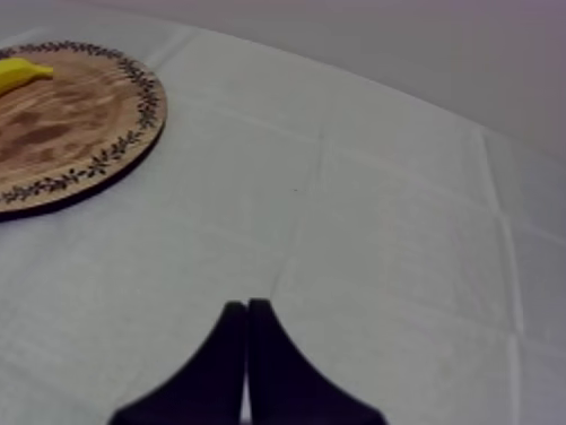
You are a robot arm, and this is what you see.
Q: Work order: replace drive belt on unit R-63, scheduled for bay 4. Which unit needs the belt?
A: Unit R-63
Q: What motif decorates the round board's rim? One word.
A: Leaves
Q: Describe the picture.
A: A dark gripper points over a pale, creased cloth, with a round decorated wooden board holding something yellow at the upper left.
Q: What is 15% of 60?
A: It is 9
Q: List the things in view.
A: A round wooden board, a yellow object partly in view on it, a white cloth, and dark gripper fingers.
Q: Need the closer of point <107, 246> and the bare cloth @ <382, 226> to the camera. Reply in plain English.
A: Point <107, 246>.
